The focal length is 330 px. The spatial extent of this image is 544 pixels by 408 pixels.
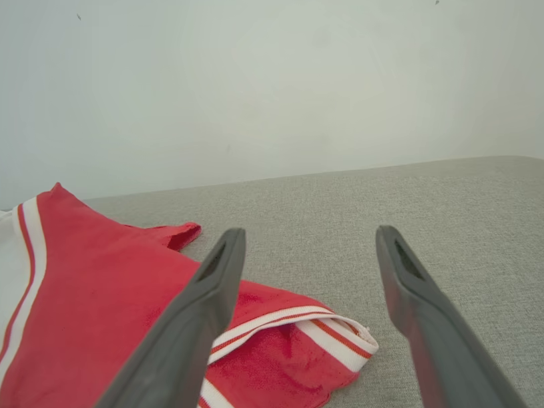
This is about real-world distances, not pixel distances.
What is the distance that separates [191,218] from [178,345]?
0.31 metres

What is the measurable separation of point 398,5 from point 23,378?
0.61 metres

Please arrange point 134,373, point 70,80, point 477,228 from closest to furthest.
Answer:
1. point 134,373
2. point 477,228
3. point 70,80

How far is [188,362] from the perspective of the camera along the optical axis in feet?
0.23

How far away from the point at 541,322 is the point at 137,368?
234 millimetres

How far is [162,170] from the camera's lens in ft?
2.20

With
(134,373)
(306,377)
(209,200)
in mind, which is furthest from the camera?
(209,200)

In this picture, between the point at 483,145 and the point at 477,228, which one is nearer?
the point at 477,228

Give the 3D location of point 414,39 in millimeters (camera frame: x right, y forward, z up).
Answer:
(229, 515, 268)

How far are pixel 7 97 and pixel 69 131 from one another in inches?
4.49

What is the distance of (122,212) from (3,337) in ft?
0.71

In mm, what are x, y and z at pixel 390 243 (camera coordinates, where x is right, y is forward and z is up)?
(35, 93, -12)

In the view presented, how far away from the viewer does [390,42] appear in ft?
1.72

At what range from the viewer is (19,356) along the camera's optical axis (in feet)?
0.69

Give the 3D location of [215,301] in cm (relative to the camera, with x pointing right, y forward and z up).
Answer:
(-1.4, 8.5, -2.5)

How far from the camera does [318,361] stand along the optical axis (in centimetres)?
17.6

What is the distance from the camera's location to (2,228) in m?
0.27

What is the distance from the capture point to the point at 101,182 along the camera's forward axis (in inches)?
27.40

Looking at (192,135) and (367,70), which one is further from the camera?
(192,135)

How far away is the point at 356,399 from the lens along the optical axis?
0.550 feet

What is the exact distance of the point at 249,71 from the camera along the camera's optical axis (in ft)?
1.88

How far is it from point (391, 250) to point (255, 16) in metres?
0.55

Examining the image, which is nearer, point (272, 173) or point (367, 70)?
point (367, 70)
